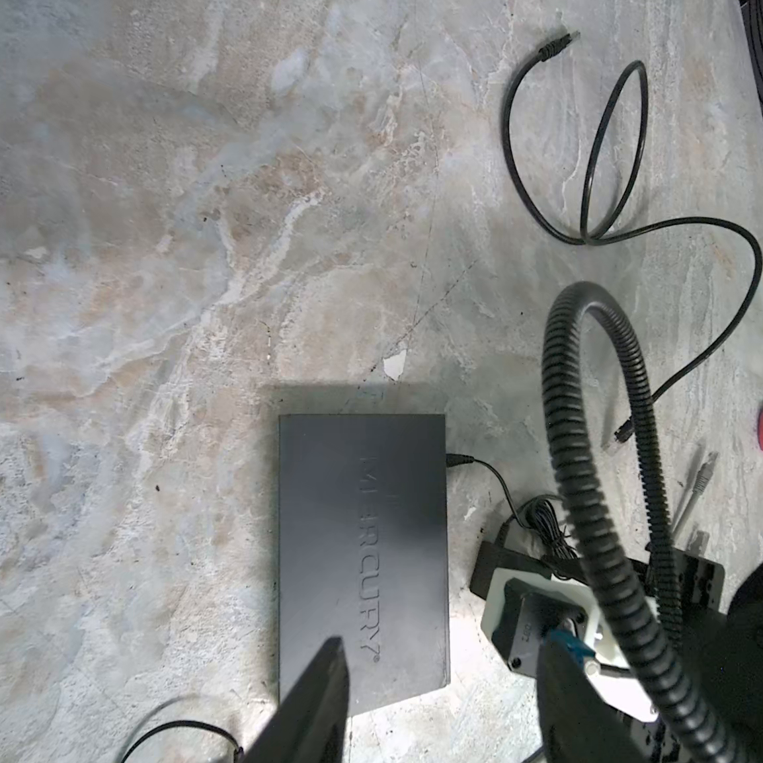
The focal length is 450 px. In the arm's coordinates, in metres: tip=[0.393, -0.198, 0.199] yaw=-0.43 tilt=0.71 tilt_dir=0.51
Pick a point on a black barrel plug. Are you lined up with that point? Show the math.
Black barrel plug: at (457, 459)
Spot straight below the gripper: (297, 530)
Error right in the image ≈ 0.110 m
Error up in the image ≈ 0.033 m
Image right, in the arm's axes = (cos(yaw), sin(yaw)) = (cos(-0.43), sin(-0.43)) = (0.909, -0.417)
Image up, in the arm's axes = (-sin(yaw), cos(yaw)) = (0.417, 0.909)
Move = error right × image right + error up × image up = 0.110 × (0.909, -0.417) + 0.033 × (0.417, 0.909) = (0.114, -0.016) m
Target = tip + move = (0.393, -0.198) + (0.114, -0.016) = (0.507, -0.214) m
Length of the move = √(0.114² + (-0.016)²) = 0.115 m
Lined up (within 0.02 m)? 0.115 ≥ 0.02, so no
